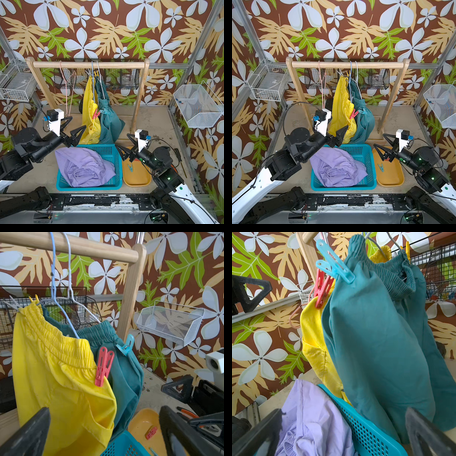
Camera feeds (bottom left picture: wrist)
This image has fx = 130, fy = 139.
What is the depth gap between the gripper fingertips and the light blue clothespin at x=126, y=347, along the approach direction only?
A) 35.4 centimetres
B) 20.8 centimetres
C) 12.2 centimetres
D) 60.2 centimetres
C
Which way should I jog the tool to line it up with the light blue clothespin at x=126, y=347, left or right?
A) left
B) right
B
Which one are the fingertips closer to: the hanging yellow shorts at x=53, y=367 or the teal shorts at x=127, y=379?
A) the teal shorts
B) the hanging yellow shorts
A
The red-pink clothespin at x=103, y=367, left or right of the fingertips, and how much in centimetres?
left: 0.4 centimetres
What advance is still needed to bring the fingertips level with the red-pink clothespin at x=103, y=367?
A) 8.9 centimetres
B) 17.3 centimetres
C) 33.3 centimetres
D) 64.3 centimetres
A
